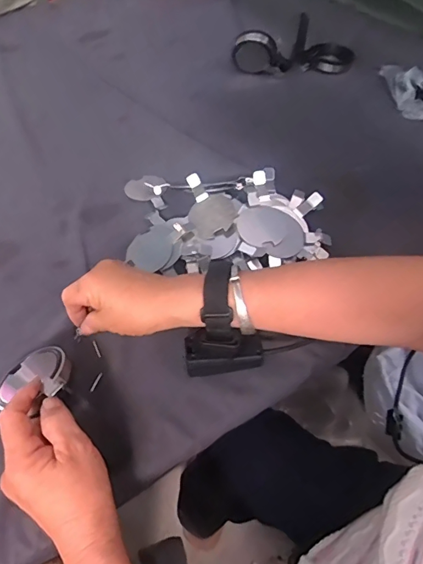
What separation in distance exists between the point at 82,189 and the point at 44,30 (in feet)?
1.65

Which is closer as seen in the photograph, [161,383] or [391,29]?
[161,383]

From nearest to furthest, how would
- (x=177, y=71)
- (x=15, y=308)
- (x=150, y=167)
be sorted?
(x=15, y=308) < (x=150, y=167) < (x=177, y=71)

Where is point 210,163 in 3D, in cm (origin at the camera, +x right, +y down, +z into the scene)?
(-0.3, -16.1, 59.3)

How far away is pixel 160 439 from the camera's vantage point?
38.2cm

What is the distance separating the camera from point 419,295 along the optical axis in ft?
1.03

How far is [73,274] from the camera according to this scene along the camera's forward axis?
19.12 inches

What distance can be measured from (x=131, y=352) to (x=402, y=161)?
0.52 metres

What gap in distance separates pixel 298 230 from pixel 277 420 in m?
0.22

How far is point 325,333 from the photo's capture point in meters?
0.37

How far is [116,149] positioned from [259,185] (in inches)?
9.02

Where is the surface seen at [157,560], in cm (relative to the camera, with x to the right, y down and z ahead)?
(-4.1, 20.7, 32.3)

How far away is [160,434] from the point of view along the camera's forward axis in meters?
0.39

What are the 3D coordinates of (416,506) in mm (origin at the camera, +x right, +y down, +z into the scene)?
(122, 134, 272)

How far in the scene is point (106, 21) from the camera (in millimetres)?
894

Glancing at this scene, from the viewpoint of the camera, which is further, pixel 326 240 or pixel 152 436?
pixel 326 240

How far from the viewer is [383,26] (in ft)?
2.83

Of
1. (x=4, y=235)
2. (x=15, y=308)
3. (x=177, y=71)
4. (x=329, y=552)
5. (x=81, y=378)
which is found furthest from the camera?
(x=177, y=71)

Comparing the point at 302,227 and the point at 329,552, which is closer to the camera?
the point at 329,552

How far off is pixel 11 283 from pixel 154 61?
0.56 m

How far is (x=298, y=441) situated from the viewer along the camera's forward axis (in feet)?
1.68

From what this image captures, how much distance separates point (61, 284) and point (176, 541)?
11.07 inches

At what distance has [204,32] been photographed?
85.3cm
